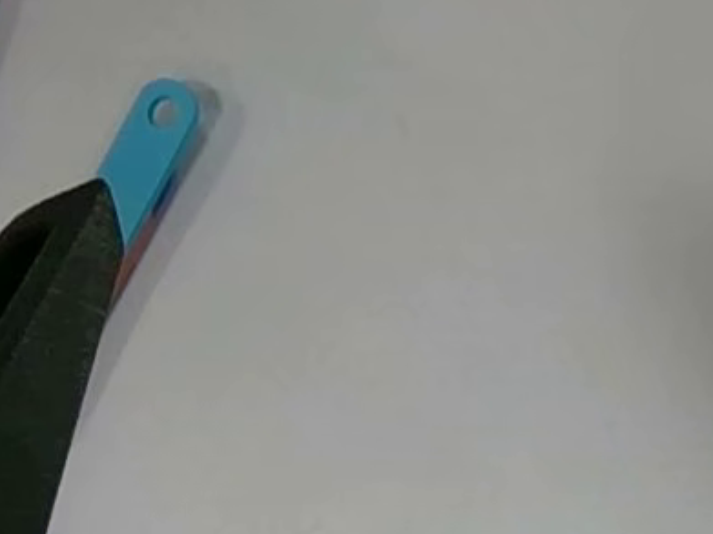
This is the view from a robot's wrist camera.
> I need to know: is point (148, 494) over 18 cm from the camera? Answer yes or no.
yes
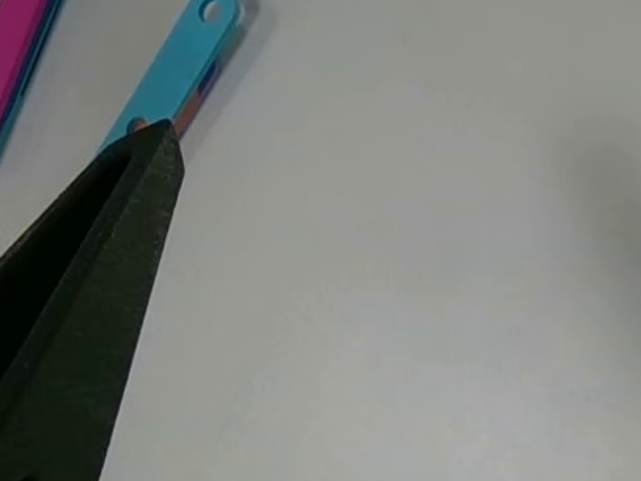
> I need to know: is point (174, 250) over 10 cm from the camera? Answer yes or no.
yes
